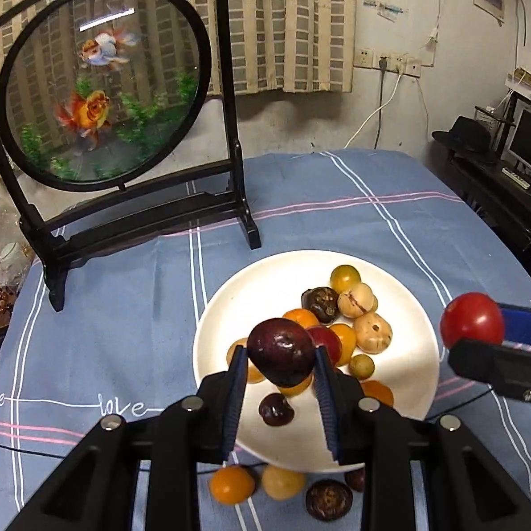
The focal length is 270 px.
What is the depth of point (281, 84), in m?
0.749
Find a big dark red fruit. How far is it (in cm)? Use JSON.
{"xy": [280, 346], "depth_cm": 10.9}
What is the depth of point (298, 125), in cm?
94.7
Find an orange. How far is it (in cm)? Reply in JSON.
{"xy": [374, 389], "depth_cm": 21.5}
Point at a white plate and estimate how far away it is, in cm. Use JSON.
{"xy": [268, 288], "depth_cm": 32.8}
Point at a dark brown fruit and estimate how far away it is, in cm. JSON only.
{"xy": [329, 499], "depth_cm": 17.5}
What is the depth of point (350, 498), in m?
0.175
